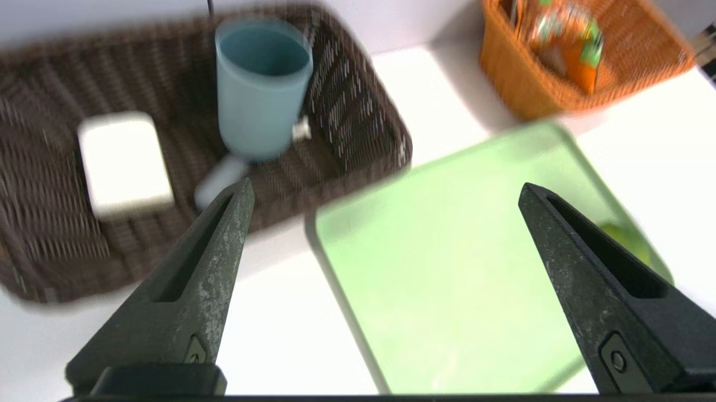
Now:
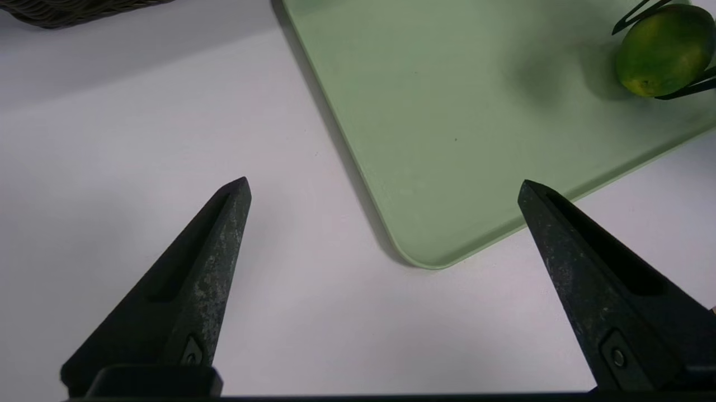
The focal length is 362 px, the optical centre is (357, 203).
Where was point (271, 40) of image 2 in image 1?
[303, 260]
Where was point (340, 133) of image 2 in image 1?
[363, 337]
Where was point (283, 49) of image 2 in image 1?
[313, 267]
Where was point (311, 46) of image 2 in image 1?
[336, 262]
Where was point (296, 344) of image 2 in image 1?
out of view
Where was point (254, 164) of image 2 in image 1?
[293, 374]
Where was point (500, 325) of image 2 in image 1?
out of view
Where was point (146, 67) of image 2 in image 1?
hidden
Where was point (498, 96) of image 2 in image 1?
[485, 290]
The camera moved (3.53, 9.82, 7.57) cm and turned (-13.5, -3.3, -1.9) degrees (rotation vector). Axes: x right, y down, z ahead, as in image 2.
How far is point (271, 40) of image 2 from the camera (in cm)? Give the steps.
In image 1: (303, 260)
Lens distortion: small
Without the rotation = (303, 260) rotated by (13.5, 3.3, 1.9) degrees = (324, 173)
Parallax in y = 173 − 40 = 133 px
Pixels from centre = 173 − 203 = -30 px
Depth = (focal length × move down − pixels from centre × move ahead) ÷ parallax = (362 × 9.82 − (-30) × 7.57) ÷ 133 = (3554.84 − (-227.1)) ÷ 133 = 3781.94 ÷ 133 = 28.4 cm
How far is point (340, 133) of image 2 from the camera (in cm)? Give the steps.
In image 1: (363, 337)
Lens distortion: small
Without the rotation = (363, 337) rotated by (13.5, 3.3, 1.9) degrees = (380, 247)
Parallax in y = 247 − 133 = 114 px
Pixels from centre = 247 − 203 = 44 px
Depth = (focal length × move down − pixels from centre × move ahead) ÷ parallax = (362 × 9.82 − 44 × 7.57) ÷ 114 = (3554.84 − 333.08) ÷ 114 = 3221.76 ÷ 114 = 28.3 cm
